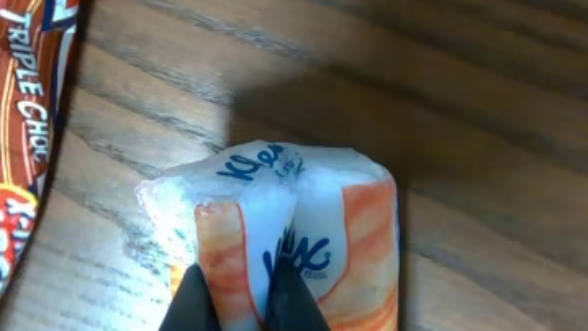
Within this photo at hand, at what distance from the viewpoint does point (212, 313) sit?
2.96 inches

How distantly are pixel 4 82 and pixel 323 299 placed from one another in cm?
7.6

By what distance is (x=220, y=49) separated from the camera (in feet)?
0.373

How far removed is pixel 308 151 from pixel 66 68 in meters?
0.060

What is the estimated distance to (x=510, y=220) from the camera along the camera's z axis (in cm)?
11.6

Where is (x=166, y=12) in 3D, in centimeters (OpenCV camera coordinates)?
(-2.8, -3.4, 11.3)

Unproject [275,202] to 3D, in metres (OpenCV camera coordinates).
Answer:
(-0.003, 0.006, 0.087)

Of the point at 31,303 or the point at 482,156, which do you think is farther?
the point at 31,303

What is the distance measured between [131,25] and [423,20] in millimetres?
63

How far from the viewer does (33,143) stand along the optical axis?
0.112 m

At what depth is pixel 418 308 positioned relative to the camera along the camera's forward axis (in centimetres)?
12.3

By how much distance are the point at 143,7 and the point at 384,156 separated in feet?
0.203

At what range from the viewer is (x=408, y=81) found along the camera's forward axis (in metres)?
0.111

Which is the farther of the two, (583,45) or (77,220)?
(77,220)

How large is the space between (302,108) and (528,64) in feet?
0.148

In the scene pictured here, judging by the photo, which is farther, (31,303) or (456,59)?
(31,303)

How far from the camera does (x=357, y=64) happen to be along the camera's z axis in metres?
0.111

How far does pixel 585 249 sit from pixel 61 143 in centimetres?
11.6

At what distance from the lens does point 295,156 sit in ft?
0.331

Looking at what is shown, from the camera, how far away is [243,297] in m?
0.079

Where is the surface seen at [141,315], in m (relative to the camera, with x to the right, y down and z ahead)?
(-0.038, 0.037, 0.132)
